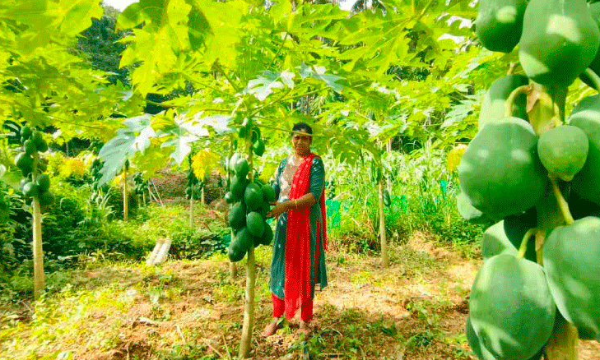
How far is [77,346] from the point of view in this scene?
2722 millimetres

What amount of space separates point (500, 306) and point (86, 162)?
9.74m

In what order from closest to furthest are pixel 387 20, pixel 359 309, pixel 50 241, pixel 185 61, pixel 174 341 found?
pixel 387 20
pixel 185 61
pixel 174 341
pixel 359 309
pixel 50 241

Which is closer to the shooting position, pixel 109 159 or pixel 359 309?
pixel 109 159

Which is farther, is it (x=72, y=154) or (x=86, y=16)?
(x=72, y=154)

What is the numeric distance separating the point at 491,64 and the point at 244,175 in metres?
2.07

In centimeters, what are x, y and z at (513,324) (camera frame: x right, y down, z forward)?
(33, 22, 50)

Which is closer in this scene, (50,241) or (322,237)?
(322,237)

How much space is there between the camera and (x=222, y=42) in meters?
1.58

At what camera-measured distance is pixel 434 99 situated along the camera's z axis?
9.85ft

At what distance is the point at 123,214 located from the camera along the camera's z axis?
854cm

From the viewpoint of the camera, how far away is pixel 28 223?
561 cm

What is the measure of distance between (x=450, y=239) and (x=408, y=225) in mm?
763

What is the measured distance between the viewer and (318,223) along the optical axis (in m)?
3.07

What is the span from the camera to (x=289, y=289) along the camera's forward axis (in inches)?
114

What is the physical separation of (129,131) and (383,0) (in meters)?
1.33

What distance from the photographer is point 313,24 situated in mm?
2133

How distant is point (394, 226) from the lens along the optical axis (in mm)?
6327

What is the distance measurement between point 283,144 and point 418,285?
14.5 ft

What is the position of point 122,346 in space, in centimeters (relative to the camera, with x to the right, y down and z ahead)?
(-149, 139, 269)

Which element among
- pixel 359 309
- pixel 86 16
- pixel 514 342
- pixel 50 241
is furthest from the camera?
pixel 50 241

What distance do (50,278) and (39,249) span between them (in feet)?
3.40

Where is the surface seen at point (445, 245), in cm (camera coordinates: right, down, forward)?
(258, 116, 578)
